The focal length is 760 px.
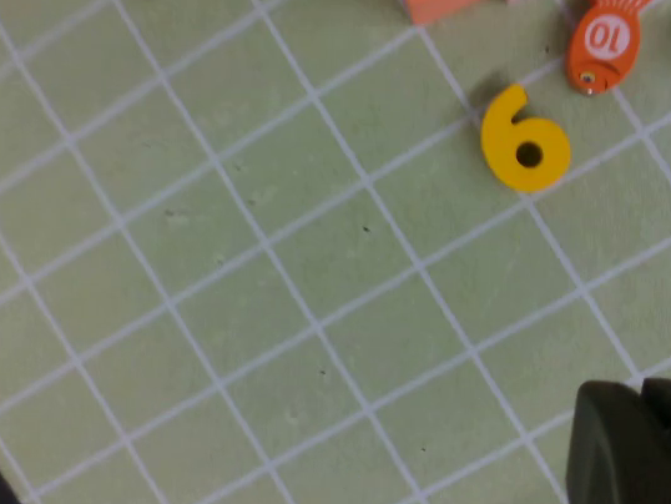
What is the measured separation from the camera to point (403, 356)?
0.295m

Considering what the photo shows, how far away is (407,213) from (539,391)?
0.084 meters

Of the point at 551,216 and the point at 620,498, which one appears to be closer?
the point at 620,498

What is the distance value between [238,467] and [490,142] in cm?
16.2

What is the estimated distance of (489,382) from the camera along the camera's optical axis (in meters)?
0.291

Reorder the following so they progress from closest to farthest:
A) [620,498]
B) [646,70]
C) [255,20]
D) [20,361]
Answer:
[620,498]
[646,70]
[255,20]
[20,361]

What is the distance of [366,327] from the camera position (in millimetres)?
296

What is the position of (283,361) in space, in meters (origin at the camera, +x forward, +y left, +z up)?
(0.302, 0.021, -0.043)

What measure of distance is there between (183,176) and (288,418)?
0.345 feet

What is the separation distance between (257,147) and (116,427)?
129 millimetres

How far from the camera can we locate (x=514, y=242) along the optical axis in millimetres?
285

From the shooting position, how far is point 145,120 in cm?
30.4

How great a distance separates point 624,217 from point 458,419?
0.098 metres

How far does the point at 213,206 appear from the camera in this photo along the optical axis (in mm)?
301

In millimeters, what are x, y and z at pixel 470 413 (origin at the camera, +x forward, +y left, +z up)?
(293, -52, -62)

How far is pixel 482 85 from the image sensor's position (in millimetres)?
283

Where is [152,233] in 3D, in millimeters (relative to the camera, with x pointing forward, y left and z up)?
(306, 73, 7)

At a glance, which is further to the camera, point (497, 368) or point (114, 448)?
point (114, 448)

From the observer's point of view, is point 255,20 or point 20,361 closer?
point 255,20

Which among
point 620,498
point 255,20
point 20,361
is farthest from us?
point 20,361

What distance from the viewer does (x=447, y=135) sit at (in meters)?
0.286

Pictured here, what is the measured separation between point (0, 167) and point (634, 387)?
26.4cm

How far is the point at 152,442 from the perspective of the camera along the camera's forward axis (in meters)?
0.313
